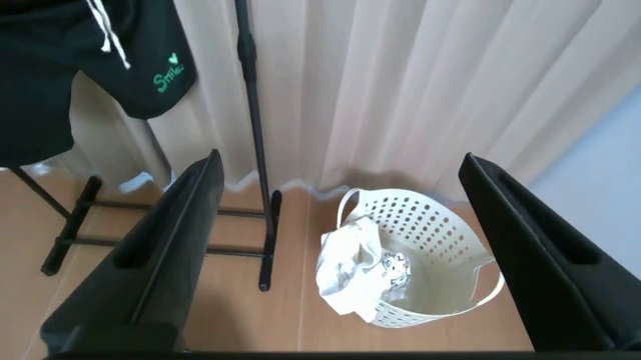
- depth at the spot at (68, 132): 663 mm
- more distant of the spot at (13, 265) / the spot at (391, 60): The spot at (13, 265)
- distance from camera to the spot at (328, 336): 1035 mm
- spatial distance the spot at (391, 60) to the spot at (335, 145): 358 mm
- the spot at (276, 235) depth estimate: 1229 mm
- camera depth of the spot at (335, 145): 1106 mm
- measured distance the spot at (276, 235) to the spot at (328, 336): 401 mm
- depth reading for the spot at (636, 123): 839 mm
